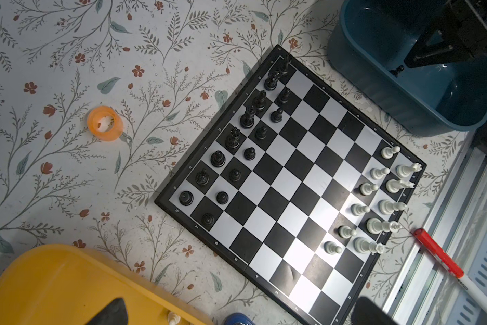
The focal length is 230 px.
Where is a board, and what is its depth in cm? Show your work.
Position in the image: (294, 193)
Edge pixels: (240, 272), (366, 116)
Size in pixels = √((366 − 240)² + (272 − 116)²) = 201 px
Physical size ≈ 27.8 cm
Depth = focal length × physical size ÷ size in pixels = 230 × 27.8 ÷ 201 = 31.8 cm
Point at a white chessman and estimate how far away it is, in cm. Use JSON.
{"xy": [404, 171], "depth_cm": 33.1}
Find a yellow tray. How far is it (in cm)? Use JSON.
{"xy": [57, 285], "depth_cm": 27.8}
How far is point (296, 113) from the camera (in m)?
0.335
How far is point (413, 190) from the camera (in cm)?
33.8
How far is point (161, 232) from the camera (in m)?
0.304
